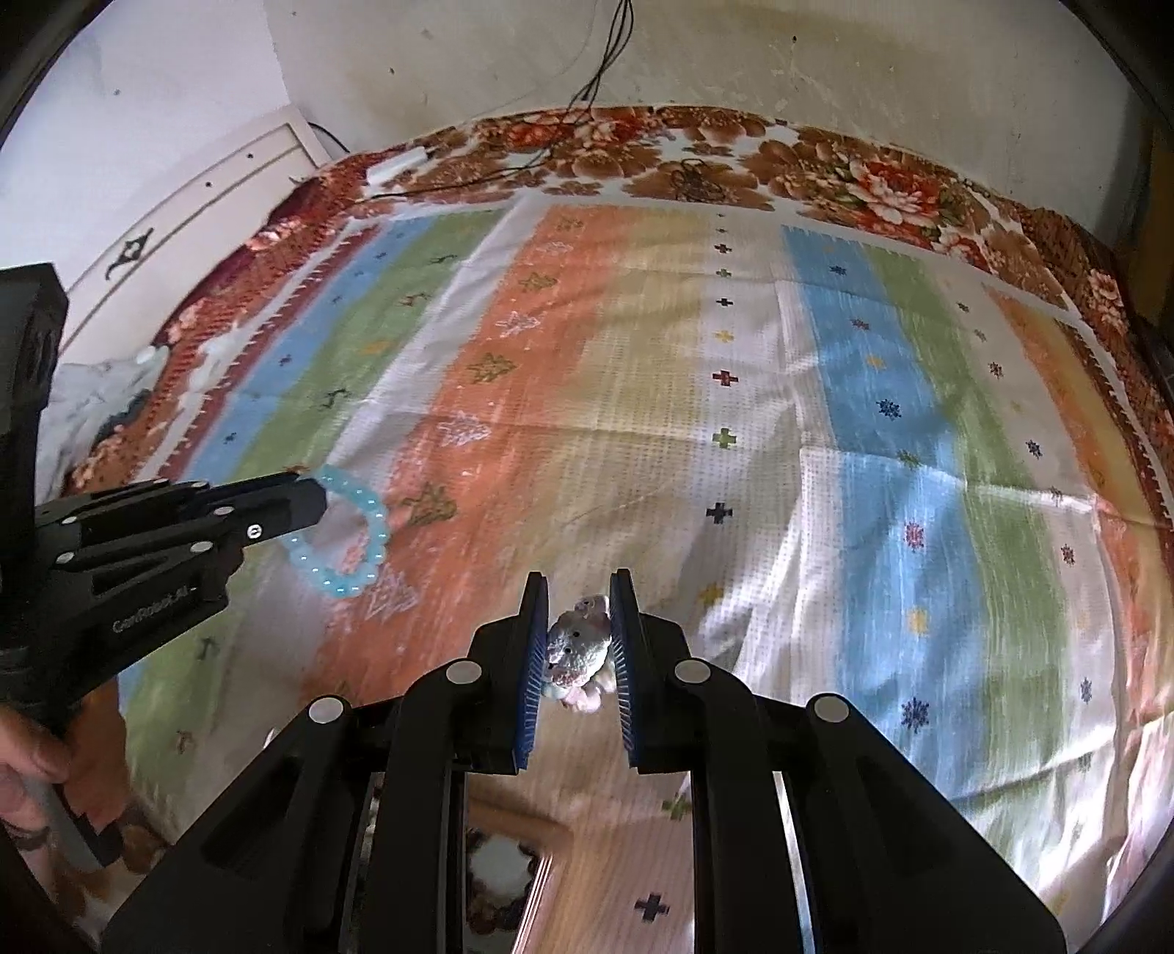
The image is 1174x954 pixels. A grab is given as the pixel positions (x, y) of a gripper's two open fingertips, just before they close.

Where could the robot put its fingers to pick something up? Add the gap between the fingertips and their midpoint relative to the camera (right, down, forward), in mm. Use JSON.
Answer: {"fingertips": [[351, 519], [402, 549]], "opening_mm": 52, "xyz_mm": [-138, 34, 273]}

